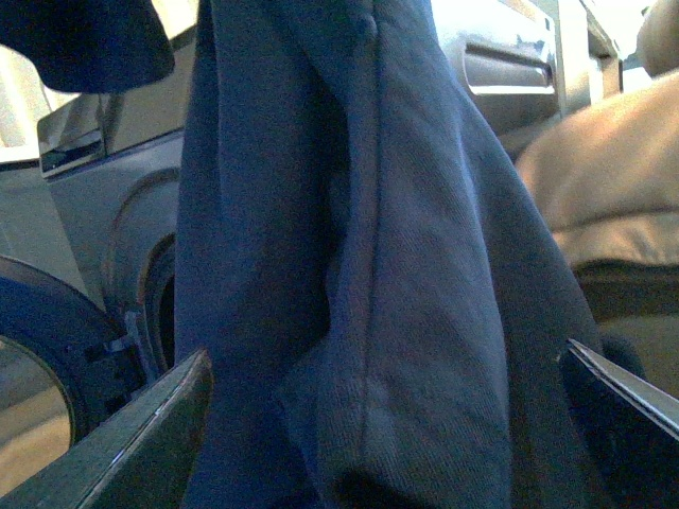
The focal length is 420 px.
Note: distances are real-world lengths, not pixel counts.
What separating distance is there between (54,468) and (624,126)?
0.949ft

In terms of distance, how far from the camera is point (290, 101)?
5.65 inches

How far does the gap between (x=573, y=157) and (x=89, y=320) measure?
0.600 metres

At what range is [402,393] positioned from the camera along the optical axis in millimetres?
88

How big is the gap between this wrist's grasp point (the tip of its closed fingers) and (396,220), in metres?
0.032

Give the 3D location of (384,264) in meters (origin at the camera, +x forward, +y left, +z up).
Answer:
(0.098, -0.010, -0.001)

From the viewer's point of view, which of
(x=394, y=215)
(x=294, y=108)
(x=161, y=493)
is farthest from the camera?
(x=294, y=108)

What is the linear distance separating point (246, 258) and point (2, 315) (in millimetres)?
530

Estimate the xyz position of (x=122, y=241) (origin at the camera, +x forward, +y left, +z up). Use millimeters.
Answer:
(539, 279, 24)

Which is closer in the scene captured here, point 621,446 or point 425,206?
point 621,446

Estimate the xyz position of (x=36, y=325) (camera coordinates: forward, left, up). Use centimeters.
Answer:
(53.2, 38.6, -8.3)

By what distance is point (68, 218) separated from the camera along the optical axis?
60.8cm

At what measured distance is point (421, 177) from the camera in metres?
0.106

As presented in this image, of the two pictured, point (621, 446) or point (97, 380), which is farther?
point (97, 380)

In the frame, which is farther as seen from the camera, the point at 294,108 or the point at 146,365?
the point at 146,365

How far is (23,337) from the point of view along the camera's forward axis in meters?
0.523

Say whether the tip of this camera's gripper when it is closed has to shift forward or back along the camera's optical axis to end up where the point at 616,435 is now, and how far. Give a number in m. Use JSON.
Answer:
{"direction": "back", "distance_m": 0.020}

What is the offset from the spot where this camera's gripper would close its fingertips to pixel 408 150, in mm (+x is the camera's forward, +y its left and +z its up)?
(7, -10, 50)

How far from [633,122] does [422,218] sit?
0.682 feet

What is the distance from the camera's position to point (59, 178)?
1.948 ft

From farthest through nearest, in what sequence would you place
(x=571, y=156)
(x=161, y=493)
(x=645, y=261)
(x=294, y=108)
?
(x=571, y=156) > (x=645, y=261) > (x=294, y=108) > (x=161, y=493)

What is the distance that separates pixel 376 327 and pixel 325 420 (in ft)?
0.072

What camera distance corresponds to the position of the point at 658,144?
0.219 m

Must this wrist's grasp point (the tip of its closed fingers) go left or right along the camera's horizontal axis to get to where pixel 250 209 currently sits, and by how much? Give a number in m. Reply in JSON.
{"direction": "left", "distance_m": 0.038}

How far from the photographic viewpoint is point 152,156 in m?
0.463

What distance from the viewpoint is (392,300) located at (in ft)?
0.310
